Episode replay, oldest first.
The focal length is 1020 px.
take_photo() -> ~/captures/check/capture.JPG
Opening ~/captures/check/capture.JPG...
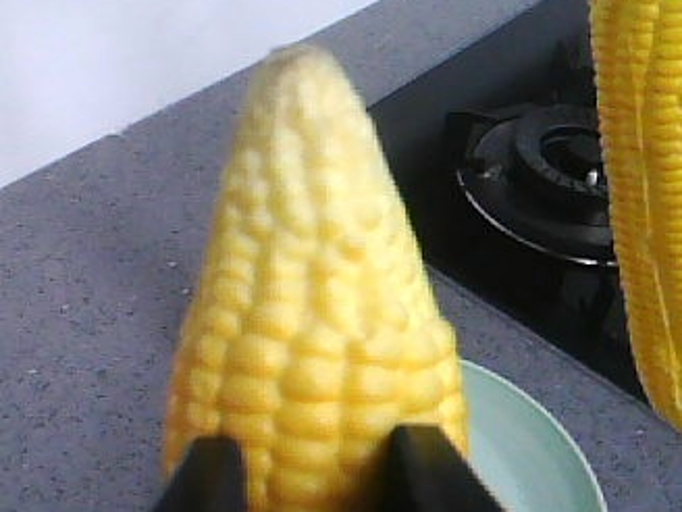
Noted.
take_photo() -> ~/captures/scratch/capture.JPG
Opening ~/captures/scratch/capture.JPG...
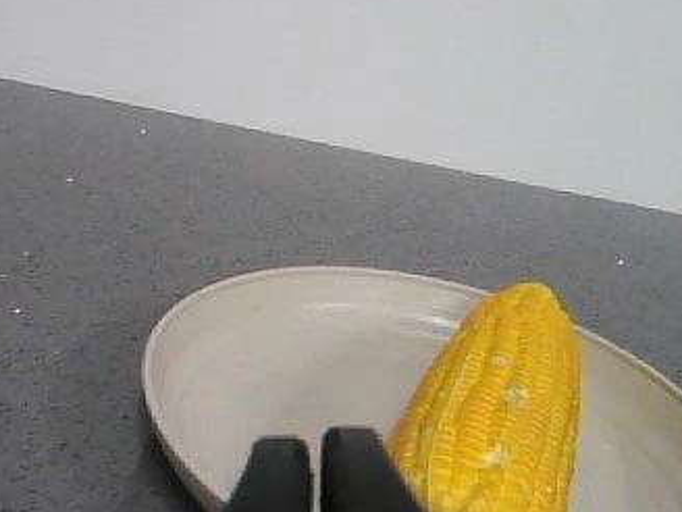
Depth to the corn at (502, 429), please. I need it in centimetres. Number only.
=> 31.3
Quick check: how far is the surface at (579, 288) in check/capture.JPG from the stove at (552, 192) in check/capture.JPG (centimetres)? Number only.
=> 6.7
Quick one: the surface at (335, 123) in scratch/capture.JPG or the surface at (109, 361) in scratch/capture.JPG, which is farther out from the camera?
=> surface at (335, 123) in scratch/capture.JPG
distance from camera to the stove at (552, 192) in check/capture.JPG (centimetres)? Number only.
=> 68.3
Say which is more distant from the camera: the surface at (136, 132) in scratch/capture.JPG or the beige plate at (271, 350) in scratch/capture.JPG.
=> surface at (136, 132) in scratch/capture.JPG
